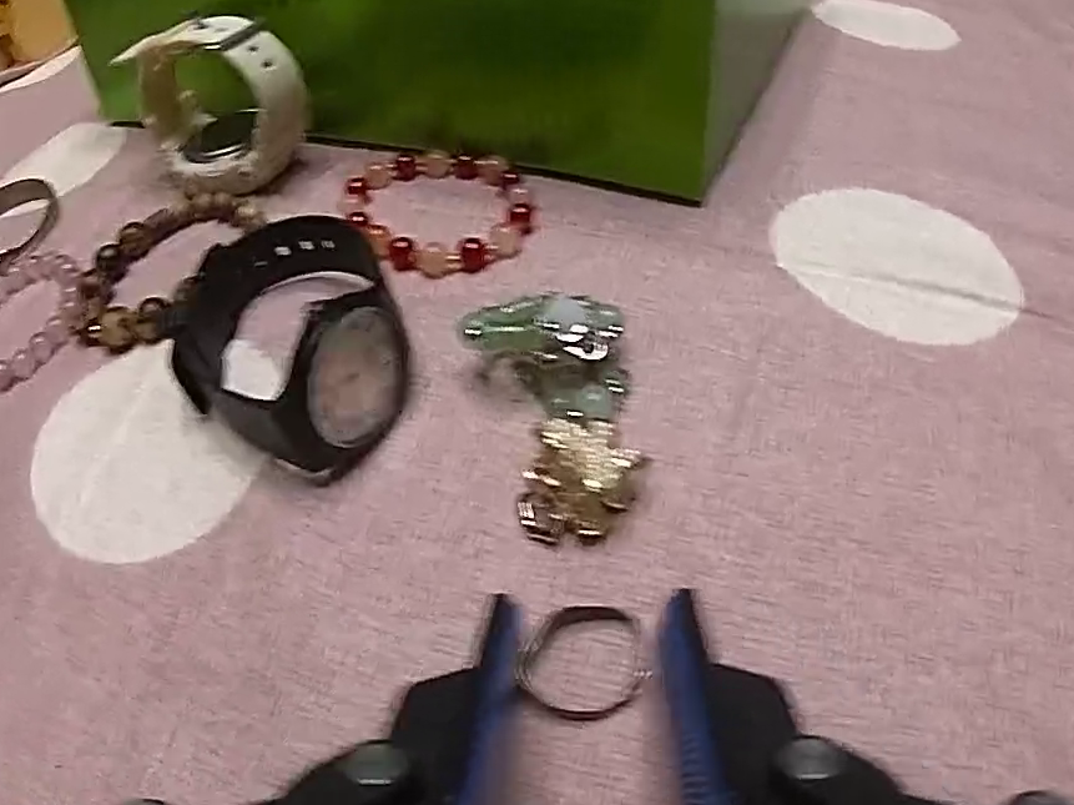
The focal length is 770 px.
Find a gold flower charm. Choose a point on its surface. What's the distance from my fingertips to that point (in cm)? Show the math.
Where the fingertips would meet: pixel (598, 632), depth: about 12.9 cm
Gold flower charm: pixel (585, 474), depth: about 13.8 cm
Ahead = object depth - fingertip depth = 13.8 - 12.9 = 0.9 cm
Right of the fingertips: about -0.2 cm
Down from the fingertips: about -2.7 cm
Distance = sqrt(ahead^2 + right^2 + down^2) = sqrt(0.9^2 + (-0.2)^2 + (-2.7)^2) = 2.9 cm
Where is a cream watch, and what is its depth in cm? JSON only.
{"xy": [231, 154], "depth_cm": 21.7}
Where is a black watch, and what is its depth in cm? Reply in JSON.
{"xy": [342, 396], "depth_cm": 14.7}
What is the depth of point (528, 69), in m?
0.197
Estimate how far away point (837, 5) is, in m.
0.334
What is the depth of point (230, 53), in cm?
19.0
